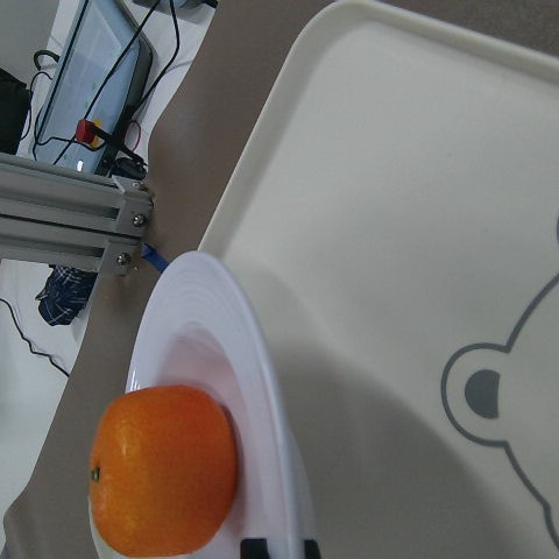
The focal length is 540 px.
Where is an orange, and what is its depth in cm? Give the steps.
Position in the image: (164, 462)
Edges: (90, 471), (235, 471)
Span in pixels = 235 - 90 = 145 px
Real span ≈ 5.3 cm
Distance = focal length × real span / span in pixels = 540 × 5.3 / 145 = 19.7 cm
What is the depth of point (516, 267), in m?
0.188
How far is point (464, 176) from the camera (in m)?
0.206
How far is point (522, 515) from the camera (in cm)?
17.8
